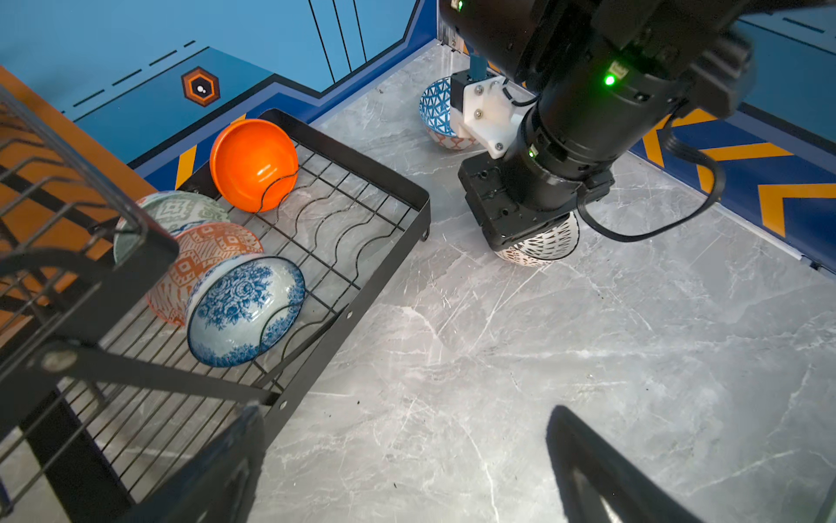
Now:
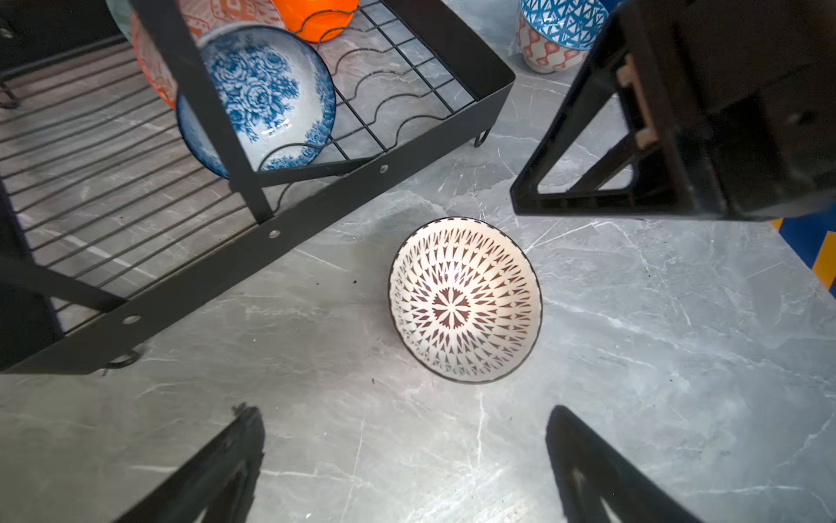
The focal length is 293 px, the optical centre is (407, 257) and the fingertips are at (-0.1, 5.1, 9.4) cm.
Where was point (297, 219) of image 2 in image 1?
[298, 385]
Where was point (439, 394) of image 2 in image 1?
[451, 477]
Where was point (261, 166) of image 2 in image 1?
[262, 335]
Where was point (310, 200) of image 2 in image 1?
[304, 365]
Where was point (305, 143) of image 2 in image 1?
[289, 304]
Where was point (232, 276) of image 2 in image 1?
[265, 443]
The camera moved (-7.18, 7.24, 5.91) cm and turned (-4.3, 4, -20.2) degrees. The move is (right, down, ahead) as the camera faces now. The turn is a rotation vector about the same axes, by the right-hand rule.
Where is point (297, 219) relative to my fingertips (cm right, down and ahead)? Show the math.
Match in image 1: (298, 385)
Lens distortion: small, but non-square pixels can throw off triangulation
Depth by eye ≈ 21.4 cm
Right of the camera ≈ -8.0 cm
Down from the camera ≈ -2.5 cm
From the fingertips = (right, down, depth) - fingertips = (-8.0, -2.5, 21.4) - (-0.1, 5.1, 9.4) = (-7.9, -7.6, 12.0) cm
Would the fingertips close on that exact spot? no
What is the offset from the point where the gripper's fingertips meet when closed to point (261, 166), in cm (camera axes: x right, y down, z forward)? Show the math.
Match in image 1: (262, 335)
Lens distortion: small, but non-square pixels can throw off triangulation
Depth by eye ≈ 26.2 cm
Right of the camera ≈ -13.1 cm
Down from the camera ≈ -7.6 cm
From the fingertips = (right, down, depth) - fingertips = (-13.1, -7.6, 26.2) - (-0.1, 5.1, 9.4) = (-13.0, -12.7, 16.8) cm
Would the fingertips close on that exact spot? no
